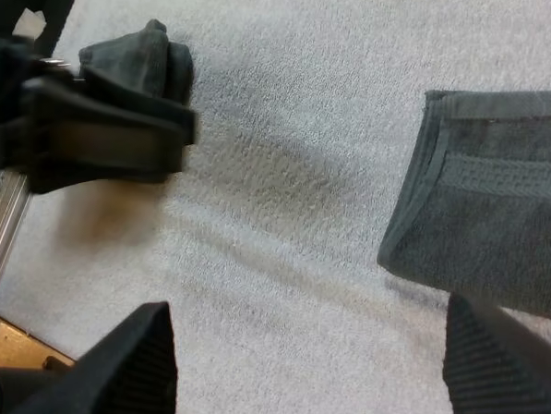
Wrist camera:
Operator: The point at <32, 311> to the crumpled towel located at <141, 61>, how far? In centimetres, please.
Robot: ~29 centimetres
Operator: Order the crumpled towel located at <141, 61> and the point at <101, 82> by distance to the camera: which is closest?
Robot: The point at <101, 82>
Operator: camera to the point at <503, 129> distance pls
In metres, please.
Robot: ~0.40 metres
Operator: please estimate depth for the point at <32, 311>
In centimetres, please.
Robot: ~61 centimetres
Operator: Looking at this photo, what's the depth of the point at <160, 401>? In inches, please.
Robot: ~4 inches
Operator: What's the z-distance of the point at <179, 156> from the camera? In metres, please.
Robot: ~0.29 metres
